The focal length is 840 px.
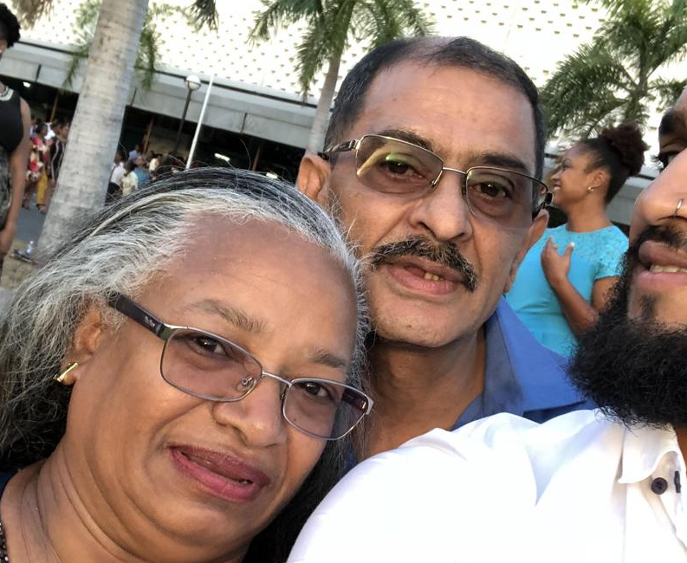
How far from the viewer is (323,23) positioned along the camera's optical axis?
675 inches

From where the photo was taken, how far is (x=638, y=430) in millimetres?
1780

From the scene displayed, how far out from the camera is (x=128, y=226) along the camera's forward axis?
2026mm

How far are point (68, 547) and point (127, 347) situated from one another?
447mm

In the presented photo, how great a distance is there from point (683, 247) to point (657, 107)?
16.4 metres

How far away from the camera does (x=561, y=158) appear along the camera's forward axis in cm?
549

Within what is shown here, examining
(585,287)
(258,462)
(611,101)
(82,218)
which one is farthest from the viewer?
(611,101)

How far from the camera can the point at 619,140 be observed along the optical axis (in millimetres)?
5312

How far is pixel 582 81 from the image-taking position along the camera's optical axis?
16.2m

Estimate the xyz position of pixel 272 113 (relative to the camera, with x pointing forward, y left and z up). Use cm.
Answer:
(2275, 191, 450)

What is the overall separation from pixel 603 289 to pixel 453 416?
6.32ft

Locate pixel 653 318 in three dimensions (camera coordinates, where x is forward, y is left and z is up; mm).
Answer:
(1784, -660, -78)

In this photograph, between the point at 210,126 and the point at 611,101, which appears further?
the point at 210,126

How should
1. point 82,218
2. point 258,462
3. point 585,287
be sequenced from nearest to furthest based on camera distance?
1. point 258,462
2. point 82,218
3. point 585,287

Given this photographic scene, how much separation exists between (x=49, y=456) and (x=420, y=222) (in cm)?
119

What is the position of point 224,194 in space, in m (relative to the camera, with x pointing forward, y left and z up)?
(2.05, 0.29, 0.21)

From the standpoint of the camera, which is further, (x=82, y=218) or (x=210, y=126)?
(x=210, y=126)

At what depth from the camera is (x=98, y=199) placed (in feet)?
26.9

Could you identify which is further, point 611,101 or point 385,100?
point 611,101

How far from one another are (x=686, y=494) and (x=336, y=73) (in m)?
17.0

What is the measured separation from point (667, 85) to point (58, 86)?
17832 millimetres

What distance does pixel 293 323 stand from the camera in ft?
6.00

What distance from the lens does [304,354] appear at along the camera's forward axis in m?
1.84
